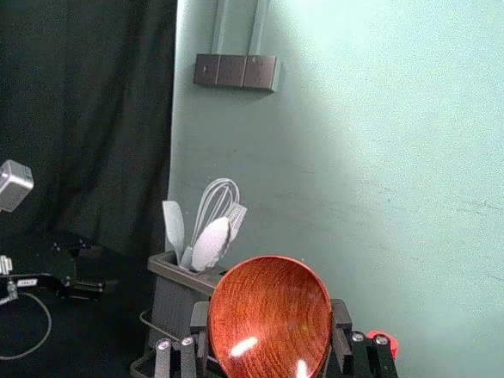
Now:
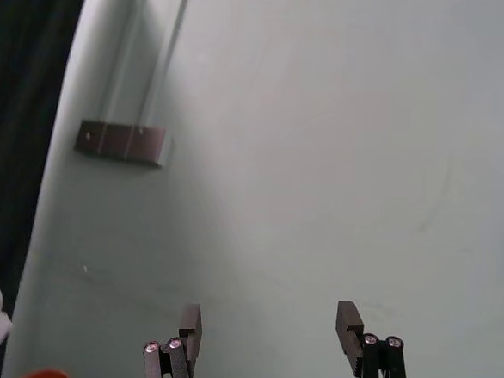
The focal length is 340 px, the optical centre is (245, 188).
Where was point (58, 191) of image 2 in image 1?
[183, 121]
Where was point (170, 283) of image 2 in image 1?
[291, 192]
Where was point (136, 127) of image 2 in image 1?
[248, 57]
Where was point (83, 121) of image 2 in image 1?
[198, 56]
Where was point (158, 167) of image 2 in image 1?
[272, 92]
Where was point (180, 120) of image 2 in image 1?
[288, 45]
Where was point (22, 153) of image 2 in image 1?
[154, 91]
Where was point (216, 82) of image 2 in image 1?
[322, 3]
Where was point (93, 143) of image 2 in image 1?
[210, 75]
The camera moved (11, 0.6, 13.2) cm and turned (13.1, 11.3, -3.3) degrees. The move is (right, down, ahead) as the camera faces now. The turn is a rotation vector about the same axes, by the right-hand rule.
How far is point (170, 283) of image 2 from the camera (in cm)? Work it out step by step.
Same point in image 1: (291, 192)
Lens distortion: small
With the camera's turn undone = (291, 192) rotated by (-13.1, -11.3, 3.3) degrees = (221, 272)
Disparity in x = 221 - 170 = 51 px
Pixels from centre = 221 - 245 = -24 px
Depth = (focal length * move right - pixels from centre * move ahead) / disparity = (340 * 11 - (-24) * 13.2) / 51 = (3740 - (-316.8)) / 51 = 4056.8 / 51 = 79.5 cm
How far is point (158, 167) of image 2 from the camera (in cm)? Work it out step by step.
Same point in image 1: (272, 92)
Lens distortion: small
With the camera's turn undone = (272, 92) rotated by (-13.1, -11.3, 3.3) degrees = (208, 172)
Disparity in x = 208 - 158 = 50 px
Pixels from centre = 208 - 245 = -37 px
Depth = (focal length * move right - pixels from centre * move ahead) / disparity = (340 * 11 - (-37) * 13.2) / 50 = (3740 - (-488.4)) / 50 = 4228.4 / 50 = 84.6 cm
